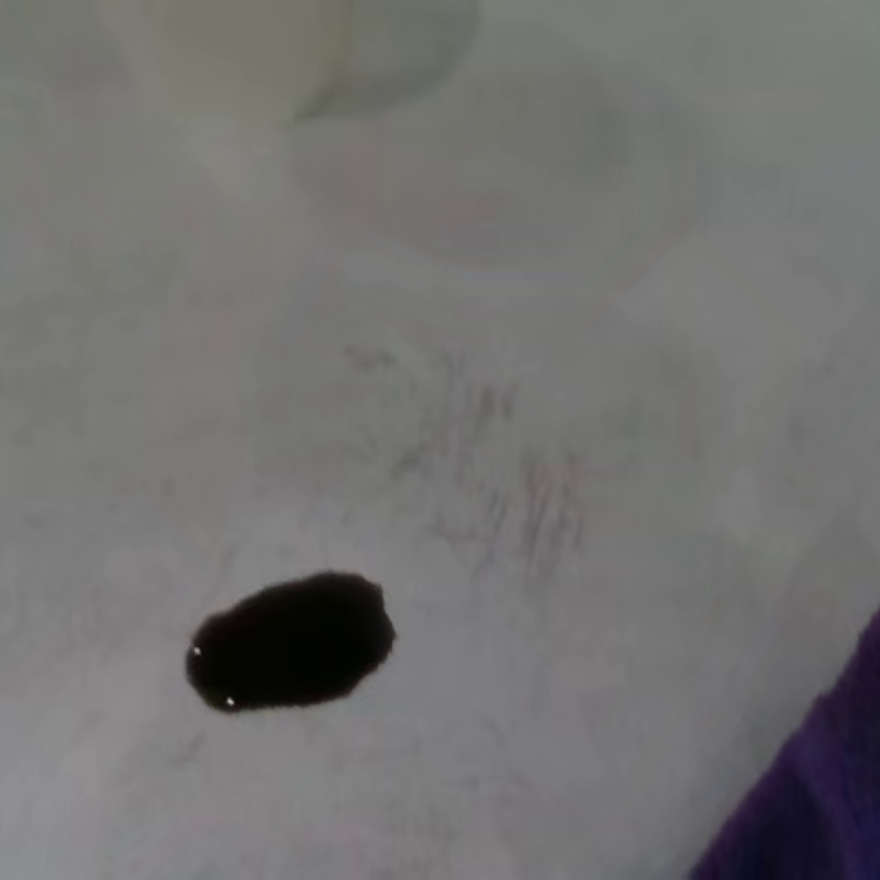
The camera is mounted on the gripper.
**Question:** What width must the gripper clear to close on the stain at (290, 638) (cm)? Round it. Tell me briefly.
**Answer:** Width-wise, the stain at (290, 638) comes in at 3 centimetres.

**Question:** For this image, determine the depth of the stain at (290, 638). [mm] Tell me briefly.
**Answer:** In this image, the depth of the stain at (290, 638) is roughly 237 millimetres.

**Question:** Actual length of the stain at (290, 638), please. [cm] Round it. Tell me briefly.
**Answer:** Measured along its longest side, the stain at (290, 638) is about 4 centimetres.

